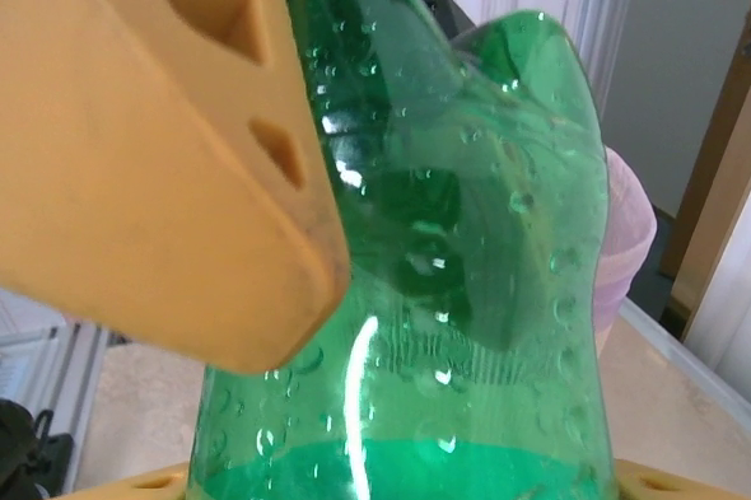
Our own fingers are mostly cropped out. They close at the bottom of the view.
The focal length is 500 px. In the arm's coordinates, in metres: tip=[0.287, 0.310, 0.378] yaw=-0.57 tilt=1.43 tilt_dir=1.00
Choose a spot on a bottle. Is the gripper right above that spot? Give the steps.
Bottle: at (420, 382)
Going straight down, the gripper lands at: (407, 482)
Gap right in the picture ~ 0.001 m
Gap up in the picture ~ -0.010 m, after correcting for the viewing angle (in raw pixels, the point is above the landing spot)
Picture right, in the arm's axes = (cos(yaw), sin(yaw)) = (cos(-0.57), sin(-0.57)) = (0.842, -0.540)
Picture up, in the arm's axes = (-sin(yaw), cos(yaw)) = (0.540, 0.842)
Move = gap right * picture right + gap up * picture up = 0.001 * (0.842, -0.540) + (-0.010) * (0.540, 0.842) = (-0.005, -0.009) m
Goal = tip + move = (0.287, 0.310) + (-0.005, -0.009) = (0.282, 0.301) m
Length of the move = sqrt((-0.005)**2 + (-0.009)**2) = 0.010 m
Lined up (within 0.02 m)? 0.010 < 0.02, so yes
